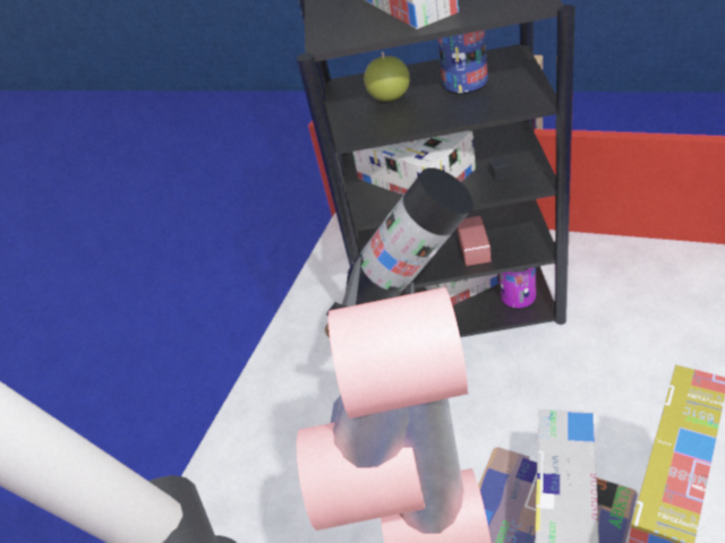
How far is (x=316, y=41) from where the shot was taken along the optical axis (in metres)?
0.892

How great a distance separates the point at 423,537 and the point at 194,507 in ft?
0.969

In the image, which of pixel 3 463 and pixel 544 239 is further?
pixel 544 239

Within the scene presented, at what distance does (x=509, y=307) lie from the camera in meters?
1.240

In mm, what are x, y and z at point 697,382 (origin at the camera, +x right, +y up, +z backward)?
(348, -116, -717)

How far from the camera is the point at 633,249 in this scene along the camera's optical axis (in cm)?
130.3

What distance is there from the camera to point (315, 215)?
2.807 metres

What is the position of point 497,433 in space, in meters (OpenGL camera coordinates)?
(0.206, -0.248, -1.063)

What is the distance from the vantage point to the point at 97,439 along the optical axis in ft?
7.080

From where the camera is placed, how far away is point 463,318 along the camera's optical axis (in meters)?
1.239

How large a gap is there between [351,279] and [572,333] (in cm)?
48.8

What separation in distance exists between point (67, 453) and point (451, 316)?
0.397 metres

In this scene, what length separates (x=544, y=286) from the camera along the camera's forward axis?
1.261m

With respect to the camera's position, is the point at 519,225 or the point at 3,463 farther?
the point at 519,225

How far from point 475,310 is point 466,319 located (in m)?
0.027

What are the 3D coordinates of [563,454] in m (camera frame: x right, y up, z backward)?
(0.241, -0.220, -0.834)

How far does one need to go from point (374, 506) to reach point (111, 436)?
5.582 ft

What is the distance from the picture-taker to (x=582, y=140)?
1225 mm

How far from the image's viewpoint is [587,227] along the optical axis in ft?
4.428

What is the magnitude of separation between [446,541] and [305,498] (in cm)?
17.3
